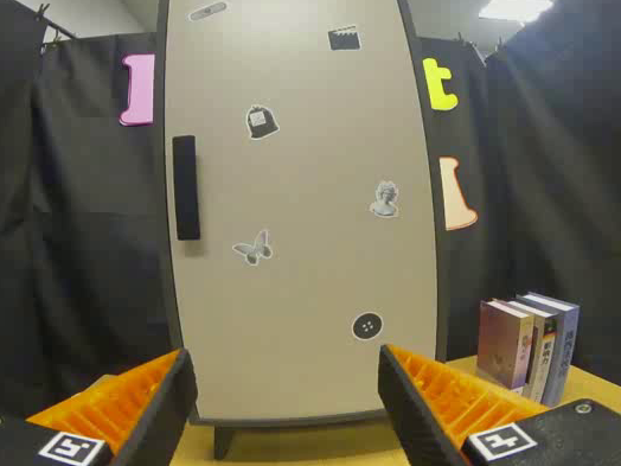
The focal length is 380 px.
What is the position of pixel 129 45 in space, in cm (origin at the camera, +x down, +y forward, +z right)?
(-68.1, 99.6, -59.1)

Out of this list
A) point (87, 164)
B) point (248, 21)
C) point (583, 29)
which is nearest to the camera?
point (248, 21)

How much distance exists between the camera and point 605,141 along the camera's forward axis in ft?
2.300

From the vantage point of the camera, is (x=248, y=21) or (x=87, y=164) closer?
(x=248, y=21)

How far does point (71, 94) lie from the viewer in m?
0.981

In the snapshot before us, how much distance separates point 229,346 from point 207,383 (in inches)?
2.69

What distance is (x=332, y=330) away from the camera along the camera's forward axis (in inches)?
17.68

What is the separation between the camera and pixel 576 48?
68.7 cm

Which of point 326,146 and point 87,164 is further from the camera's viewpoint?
point 87,164

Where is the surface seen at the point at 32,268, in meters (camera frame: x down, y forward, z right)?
(0.165, 0.959, -0.858)

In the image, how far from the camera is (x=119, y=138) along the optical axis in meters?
1.011

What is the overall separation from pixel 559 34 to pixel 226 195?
0.995 meters

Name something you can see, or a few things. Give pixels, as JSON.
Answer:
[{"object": "cabinet", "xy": [298, 192]}]

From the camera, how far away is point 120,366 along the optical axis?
102.9cm

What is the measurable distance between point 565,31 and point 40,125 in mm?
1582

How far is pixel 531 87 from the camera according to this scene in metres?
0.925

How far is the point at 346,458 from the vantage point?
0.490 m

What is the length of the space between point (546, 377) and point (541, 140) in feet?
2.593
